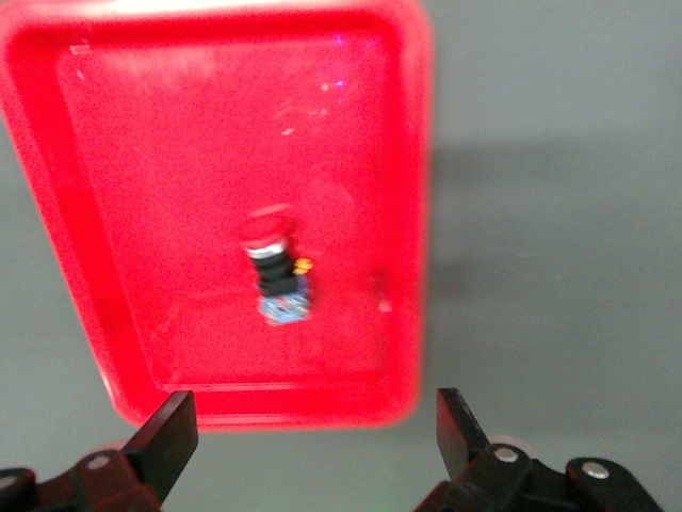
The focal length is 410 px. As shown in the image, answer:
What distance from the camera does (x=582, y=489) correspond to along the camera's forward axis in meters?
0.091

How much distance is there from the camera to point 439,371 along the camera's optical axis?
38.1 centimetres

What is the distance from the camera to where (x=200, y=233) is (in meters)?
0.327

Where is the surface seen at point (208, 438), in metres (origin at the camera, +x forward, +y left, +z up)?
(0.421, 0.139, -0.183)

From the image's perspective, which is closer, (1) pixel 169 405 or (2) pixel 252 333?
(1) pixel 169 405

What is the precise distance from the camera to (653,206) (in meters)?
0.313

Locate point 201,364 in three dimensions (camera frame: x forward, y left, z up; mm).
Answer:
(381, 132, -96)

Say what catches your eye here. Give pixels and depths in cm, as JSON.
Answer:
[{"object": "red tray", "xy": [308, 421], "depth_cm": 37.2}]

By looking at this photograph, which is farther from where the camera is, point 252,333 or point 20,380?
point 20,380

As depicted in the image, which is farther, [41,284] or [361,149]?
[41,284]

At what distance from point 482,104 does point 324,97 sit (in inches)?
4.30

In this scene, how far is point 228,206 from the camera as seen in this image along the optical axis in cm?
31.8

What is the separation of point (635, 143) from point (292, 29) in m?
0.253

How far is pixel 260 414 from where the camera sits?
37.4cm

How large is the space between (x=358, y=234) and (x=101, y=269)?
20.8 centimetres

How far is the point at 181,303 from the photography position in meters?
0.354

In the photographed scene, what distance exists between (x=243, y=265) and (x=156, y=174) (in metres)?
0.095

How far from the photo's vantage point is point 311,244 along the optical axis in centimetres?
33.0
